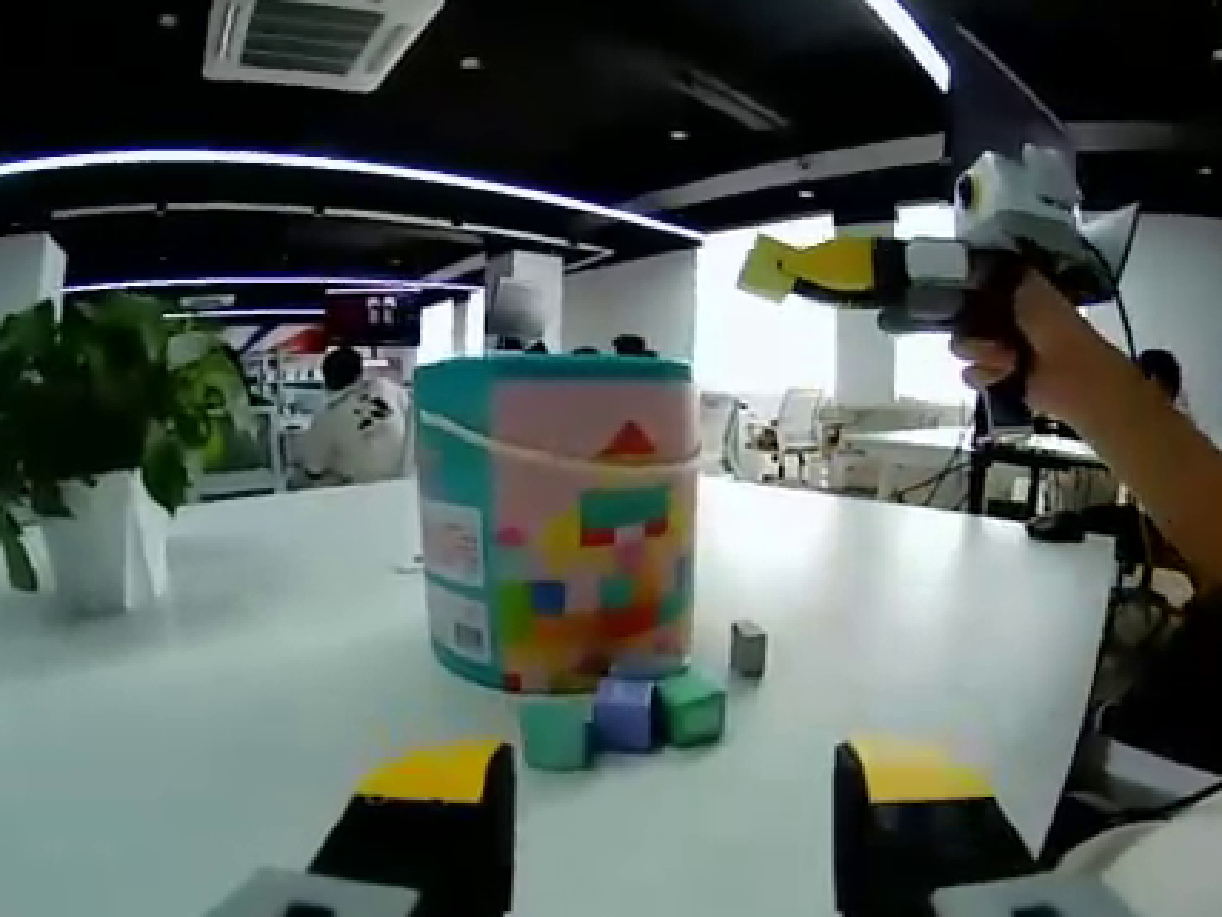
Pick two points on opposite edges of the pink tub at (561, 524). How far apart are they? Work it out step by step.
Real size ≈ 17.4 cm
Opposite edges: (421, 522), (695, 522)
Apparent size = 695 - 421 = 274 px
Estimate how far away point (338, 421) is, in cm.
245.3
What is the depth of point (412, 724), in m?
0.305
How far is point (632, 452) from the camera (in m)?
0.342
